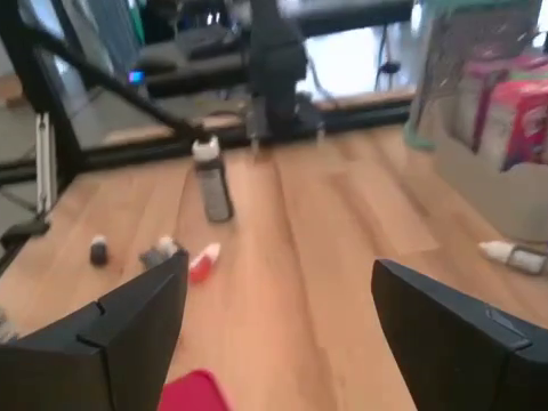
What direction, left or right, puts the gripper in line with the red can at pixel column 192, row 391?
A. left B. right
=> A
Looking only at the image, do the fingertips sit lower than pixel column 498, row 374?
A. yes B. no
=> B
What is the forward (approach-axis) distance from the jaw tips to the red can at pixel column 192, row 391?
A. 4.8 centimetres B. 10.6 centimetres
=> B
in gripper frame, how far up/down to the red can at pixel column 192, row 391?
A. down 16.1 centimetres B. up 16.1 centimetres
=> A
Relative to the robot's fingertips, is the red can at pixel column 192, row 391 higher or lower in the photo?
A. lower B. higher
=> A
